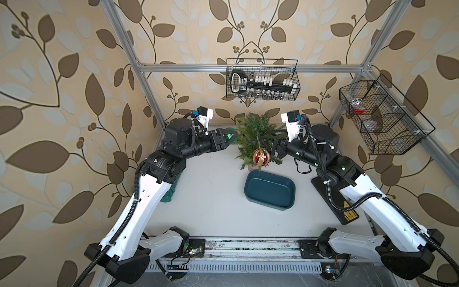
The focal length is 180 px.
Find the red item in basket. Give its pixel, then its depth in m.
(358, 112), 0.836 m
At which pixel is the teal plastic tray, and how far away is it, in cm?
(270, 190), 92.8 cm
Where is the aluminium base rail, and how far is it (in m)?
(234, 248), 0.766 m
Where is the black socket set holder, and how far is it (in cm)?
(263, 86), 85.2 cm
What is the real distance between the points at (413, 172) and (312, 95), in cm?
61.6
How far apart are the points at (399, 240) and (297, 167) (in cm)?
28.0
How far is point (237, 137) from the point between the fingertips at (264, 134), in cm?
10.3
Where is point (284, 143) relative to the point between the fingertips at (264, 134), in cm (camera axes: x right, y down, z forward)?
4.2, 3.1, -10.1
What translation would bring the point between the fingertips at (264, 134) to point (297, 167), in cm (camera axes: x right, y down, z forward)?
9.7, 11.0, -5.4
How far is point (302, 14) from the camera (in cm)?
77.0
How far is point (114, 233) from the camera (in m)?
0.383
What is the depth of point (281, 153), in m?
0.543
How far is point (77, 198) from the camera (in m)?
0.604
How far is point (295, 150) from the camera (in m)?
0.531
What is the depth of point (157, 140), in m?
1.218
